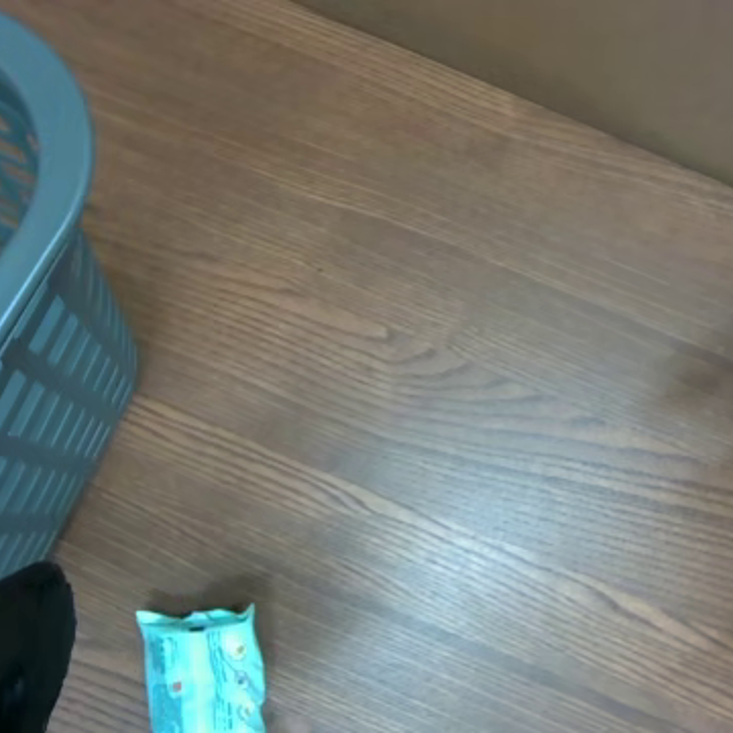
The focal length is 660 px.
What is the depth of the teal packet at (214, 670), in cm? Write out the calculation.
Actual span ≈ 7.1 cm
Opposite edges: (147, 673), (261, 669)
Span in the image = √((261 − 147)² + (673 − 669)²) = 114 px
Distance = focal length × actual span ÷ span in the image = 660 × 7.1 ÷ 114 = 41.1 cm
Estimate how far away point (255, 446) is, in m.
0.48
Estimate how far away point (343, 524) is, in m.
0.47
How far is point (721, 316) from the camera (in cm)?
56.3
